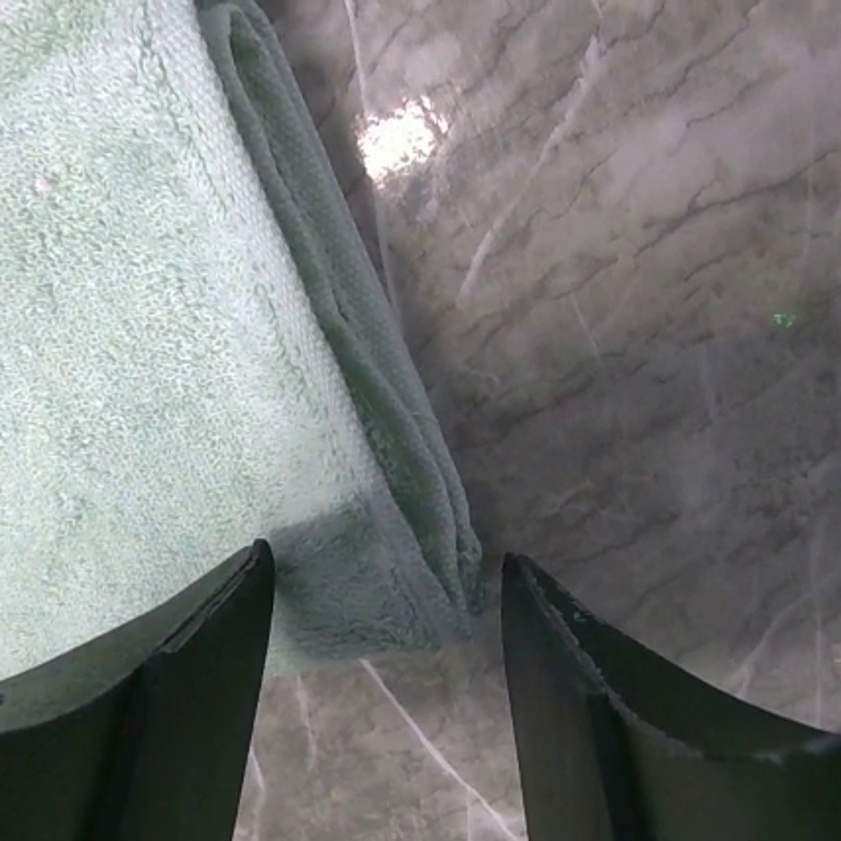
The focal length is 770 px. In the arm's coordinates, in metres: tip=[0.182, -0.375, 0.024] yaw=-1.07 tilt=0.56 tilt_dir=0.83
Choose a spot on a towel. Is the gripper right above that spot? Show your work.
Towel: at (97, 354)
Where the gripper would land: (385, 567)
Offset right in the picture: about -0.055 m
Offset up in the picture: about 0.039 m
Picture right, in the arm's axes = (cos(yaw), sin(yaw)) = (cos(-1.07), sin(-1.07)) = (0.480, -0.877)
Picture up, in the arm's axes = (-sin(yaw), cos(yaw)) = (0.877, 0.480)
Move = offset right * picture right + offset up * picture up = -0.055 * (0.480, -0.877) + 0.039 * (0.877, 0.480) = (0.008, 0.067) m
Goal = tip + move = (0.182, -0.375) + (0.008, 0.067) = (0.190, -0.308) m
Length of the move = sqrt(0.008^2 + 0.067^2) = 0.067 m
Lined up (within 0.02 m)? 0.067 >= 0.02, so no
